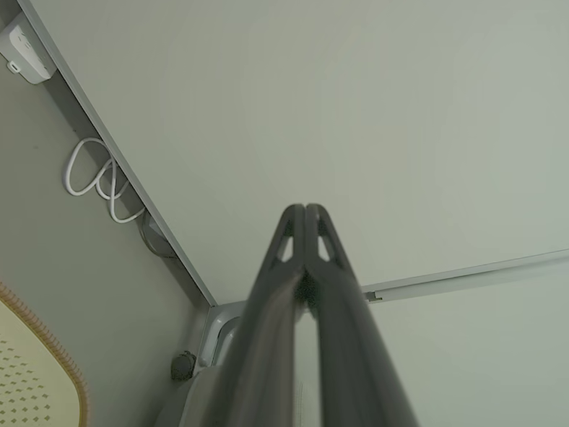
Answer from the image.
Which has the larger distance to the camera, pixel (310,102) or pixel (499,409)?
Pixel (499,409) sits farther back.
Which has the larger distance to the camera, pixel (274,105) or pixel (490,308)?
Pixel (490,308) sits farther back.
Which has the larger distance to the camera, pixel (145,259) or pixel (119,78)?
Pixel (145,259) sits farther back.
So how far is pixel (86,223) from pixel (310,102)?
Roughly 489 millimetres in a straight line.
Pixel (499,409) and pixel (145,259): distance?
Straight line: 1261 millimetres.
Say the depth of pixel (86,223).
Roughly 713 millimetres.
